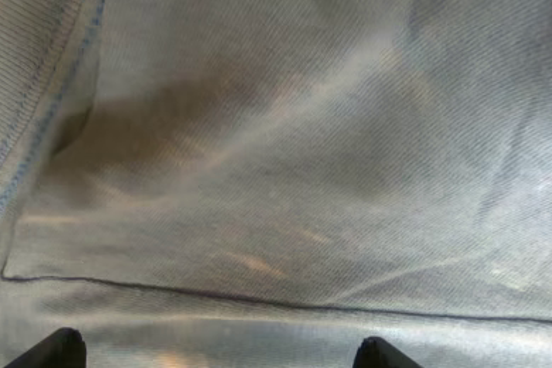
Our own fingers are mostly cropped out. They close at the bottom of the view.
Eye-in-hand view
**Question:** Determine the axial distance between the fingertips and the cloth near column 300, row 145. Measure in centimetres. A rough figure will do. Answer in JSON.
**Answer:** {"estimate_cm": 4}

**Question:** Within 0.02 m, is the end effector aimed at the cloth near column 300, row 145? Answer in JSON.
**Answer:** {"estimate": false}

